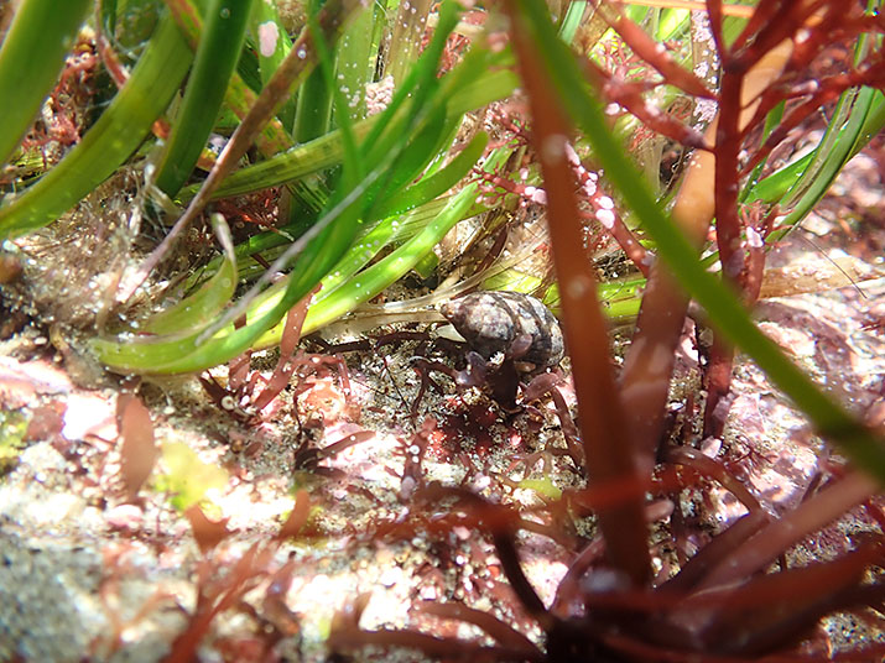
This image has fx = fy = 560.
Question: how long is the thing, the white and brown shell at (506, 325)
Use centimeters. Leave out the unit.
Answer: 1.7

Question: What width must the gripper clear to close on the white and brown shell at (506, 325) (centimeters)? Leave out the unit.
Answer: 0.9

